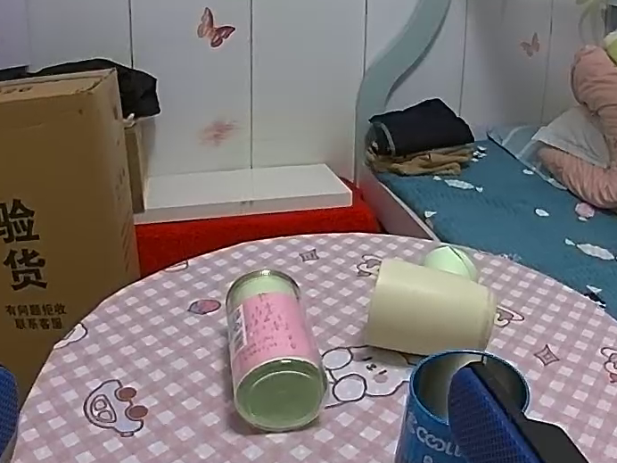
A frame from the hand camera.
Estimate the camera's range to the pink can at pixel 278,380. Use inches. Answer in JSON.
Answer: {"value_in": 14.1}
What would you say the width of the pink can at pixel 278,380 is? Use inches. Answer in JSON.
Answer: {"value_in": 2.4}
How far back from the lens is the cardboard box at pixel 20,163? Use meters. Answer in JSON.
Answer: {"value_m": 1.080}
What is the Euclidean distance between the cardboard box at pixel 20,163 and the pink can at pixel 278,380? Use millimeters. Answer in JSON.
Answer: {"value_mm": 889}
